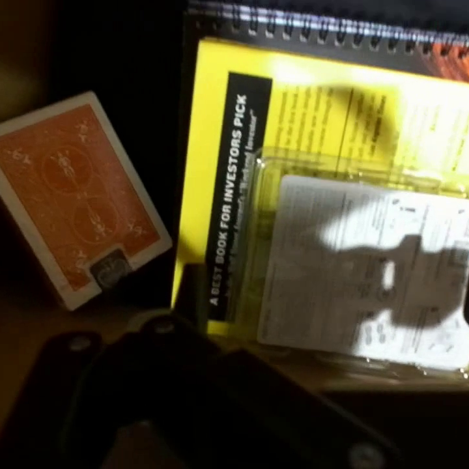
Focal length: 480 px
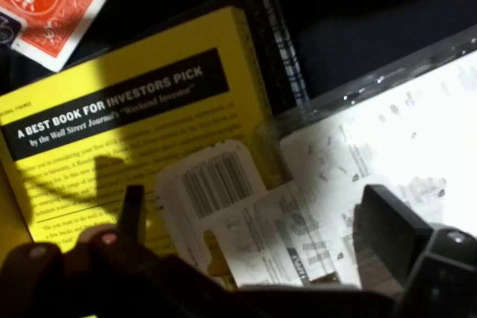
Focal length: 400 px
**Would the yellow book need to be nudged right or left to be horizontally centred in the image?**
right

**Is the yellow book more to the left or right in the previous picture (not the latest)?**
right

